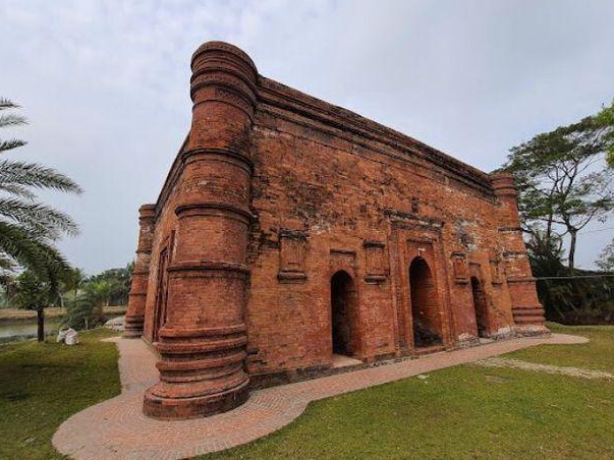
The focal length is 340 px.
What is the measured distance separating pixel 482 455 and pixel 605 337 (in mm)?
12429

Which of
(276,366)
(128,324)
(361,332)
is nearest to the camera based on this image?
(276,366)

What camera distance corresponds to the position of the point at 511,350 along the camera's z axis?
9.88m

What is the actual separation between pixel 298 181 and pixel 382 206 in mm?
2823

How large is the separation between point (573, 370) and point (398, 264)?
4.51 meters

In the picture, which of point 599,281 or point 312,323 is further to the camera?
point 599,281

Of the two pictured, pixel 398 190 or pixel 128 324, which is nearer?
pixel 398 190

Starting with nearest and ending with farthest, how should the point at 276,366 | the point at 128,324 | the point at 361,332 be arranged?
the point at 276,366
the point at 361,332
the point at 128,324

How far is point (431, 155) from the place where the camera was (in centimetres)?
1140

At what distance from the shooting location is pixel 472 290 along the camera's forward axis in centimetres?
1234

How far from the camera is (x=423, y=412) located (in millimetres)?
4999

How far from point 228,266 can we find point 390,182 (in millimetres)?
5932

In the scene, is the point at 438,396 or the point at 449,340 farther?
the point at 449,340

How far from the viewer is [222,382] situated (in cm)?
557

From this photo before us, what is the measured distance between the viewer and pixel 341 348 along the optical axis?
28.8 feet

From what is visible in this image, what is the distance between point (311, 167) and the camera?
8.36 metres

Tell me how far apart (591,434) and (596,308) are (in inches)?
787

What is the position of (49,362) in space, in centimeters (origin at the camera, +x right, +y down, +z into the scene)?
(-693, 358, 941)

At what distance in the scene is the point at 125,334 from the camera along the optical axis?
52.1 feet

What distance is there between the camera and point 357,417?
4.85 m

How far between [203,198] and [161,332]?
2344mm

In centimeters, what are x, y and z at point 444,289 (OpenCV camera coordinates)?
(433, 186, 1042)

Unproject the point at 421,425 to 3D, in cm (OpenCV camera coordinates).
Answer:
(155, 265, 451)
